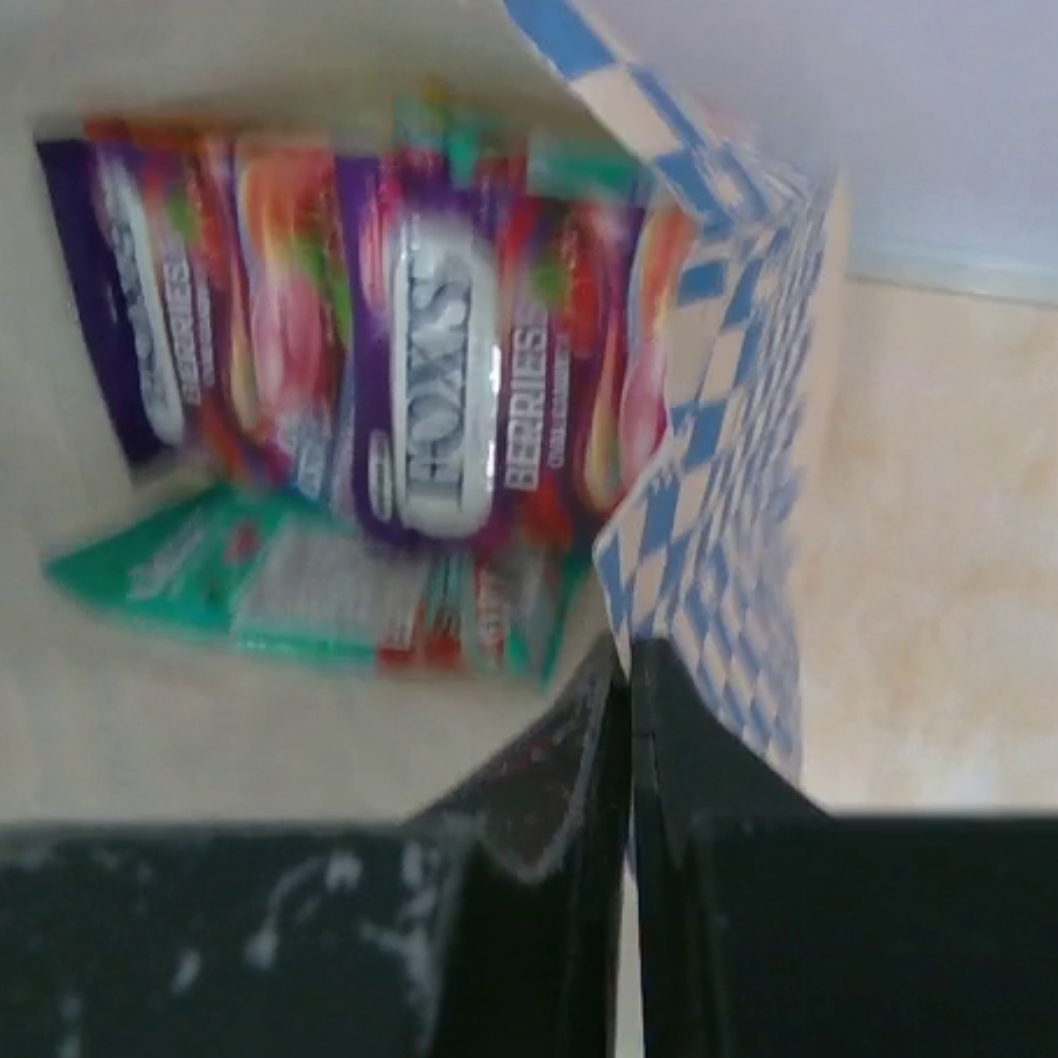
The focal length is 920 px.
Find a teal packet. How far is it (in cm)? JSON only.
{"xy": [250, 569], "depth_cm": 31.8}
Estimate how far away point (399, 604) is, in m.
0.31
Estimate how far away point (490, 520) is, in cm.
30.7
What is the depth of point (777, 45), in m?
0.35
